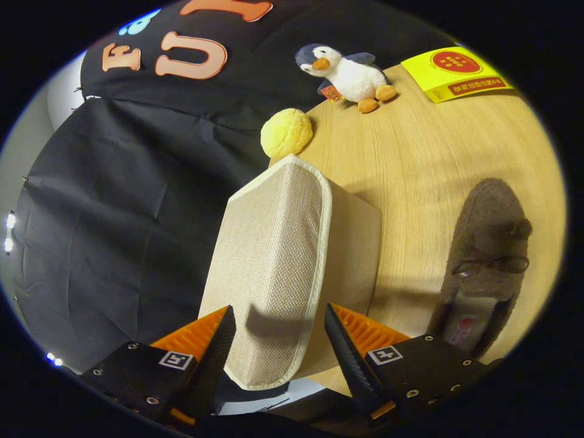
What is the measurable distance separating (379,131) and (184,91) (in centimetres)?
98.4

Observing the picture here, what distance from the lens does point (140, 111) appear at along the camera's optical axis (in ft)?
2.41

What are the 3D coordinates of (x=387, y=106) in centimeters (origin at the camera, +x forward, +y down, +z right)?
(34.0, -29.0, 21.7)

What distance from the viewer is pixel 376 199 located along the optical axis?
0.32 metres

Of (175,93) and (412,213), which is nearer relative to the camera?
(412,213)

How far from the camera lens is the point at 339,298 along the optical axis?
0.20m

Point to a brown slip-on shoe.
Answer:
(483, 262)

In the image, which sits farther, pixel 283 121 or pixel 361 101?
pixel 283 121

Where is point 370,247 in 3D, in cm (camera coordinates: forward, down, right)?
(25.4, 4.4, 10.8)

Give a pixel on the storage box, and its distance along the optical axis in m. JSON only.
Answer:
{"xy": [285, 267], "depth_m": 0.153}

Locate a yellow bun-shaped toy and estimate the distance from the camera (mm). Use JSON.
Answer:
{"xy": [286, 133], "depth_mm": 527}

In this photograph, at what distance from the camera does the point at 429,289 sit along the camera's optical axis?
7.52 inches

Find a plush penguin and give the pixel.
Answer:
(349,73)

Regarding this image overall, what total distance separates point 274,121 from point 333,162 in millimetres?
245

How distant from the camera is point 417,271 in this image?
8.50 inches

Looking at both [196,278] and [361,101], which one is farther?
[196,278]

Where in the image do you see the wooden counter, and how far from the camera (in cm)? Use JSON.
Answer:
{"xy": [418, 158], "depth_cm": 26.3}

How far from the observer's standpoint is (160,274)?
0.72 meters

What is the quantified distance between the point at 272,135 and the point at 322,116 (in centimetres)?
17.9

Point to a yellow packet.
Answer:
(455,73)

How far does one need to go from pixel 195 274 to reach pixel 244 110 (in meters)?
1.00

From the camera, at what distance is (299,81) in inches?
24.27

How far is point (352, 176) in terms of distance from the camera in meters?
0.38
